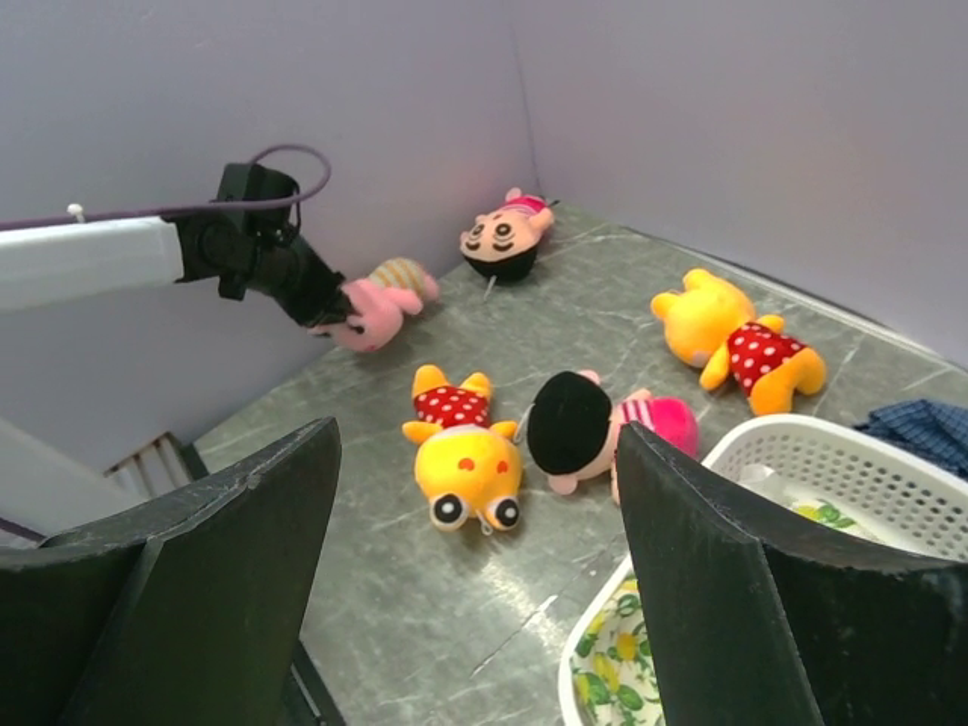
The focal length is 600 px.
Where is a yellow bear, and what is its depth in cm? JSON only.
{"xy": [717, 336], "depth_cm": 67.3}
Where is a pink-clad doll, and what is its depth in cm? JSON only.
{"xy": [577, 424], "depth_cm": 60.1}
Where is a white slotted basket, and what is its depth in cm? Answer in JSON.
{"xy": [905, 499], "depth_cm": 50.6}
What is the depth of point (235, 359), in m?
0.835
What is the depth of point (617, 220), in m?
0.968
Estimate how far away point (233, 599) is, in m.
0.091
